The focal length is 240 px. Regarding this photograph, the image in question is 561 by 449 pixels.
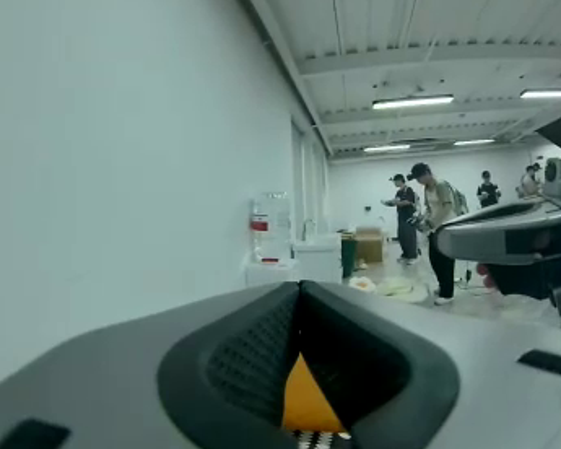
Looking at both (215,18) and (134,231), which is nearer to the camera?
(134,231)

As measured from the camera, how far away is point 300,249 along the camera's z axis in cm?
277.8

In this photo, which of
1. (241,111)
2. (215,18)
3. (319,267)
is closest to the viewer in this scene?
(215,18)

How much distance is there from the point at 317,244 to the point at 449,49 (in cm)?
289.8

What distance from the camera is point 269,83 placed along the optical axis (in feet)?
7.155

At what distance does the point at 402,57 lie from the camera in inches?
91.53

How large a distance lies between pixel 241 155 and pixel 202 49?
0.730 m

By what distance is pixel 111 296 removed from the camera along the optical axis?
72.8 cm

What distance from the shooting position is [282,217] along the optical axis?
1.672m

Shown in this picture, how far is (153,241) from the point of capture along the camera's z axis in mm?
912

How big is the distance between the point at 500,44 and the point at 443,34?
0.899m

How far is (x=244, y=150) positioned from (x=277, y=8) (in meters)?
1.518

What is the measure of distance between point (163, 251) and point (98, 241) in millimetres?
296

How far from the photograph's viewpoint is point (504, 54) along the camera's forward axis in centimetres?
189.8

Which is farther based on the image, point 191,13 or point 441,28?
point 441,28

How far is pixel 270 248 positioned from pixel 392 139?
3.901 m

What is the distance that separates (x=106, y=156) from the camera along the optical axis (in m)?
0.688

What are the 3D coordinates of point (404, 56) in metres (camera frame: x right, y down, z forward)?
(1.512, -1.988, 2.315)

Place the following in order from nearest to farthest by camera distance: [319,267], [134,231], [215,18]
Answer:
[134,231] → [215,18] → [319,267]

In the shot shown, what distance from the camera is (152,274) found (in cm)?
90.4

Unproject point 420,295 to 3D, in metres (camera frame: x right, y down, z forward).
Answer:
(1.482, 0.821, 2.489)

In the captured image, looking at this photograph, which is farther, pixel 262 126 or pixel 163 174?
pixel 262 126

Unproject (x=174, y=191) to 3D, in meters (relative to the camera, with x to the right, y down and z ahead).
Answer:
(-0.456, -0.131, 1.025)
